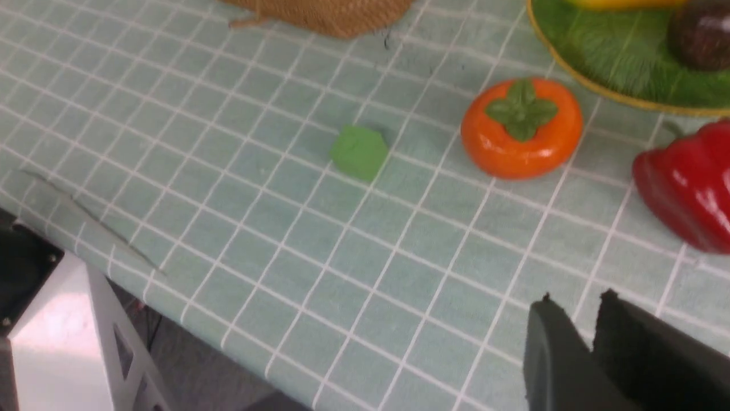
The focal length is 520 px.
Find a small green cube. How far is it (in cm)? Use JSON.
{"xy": [358, 153], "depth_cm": 43.6}
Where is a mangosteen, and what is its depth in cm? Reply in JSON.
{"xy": [698, 33], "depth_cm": 38.7}
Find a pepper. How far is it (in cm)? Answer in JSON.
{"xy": [682, 170], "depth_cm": 33.5}
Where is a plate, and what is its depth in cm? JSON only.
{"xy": [607, 44], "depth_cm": 45.5}
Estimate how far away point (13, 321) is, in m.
0.50
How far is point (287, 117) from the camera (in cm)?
50.9
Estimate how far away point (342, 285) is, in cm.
42.7
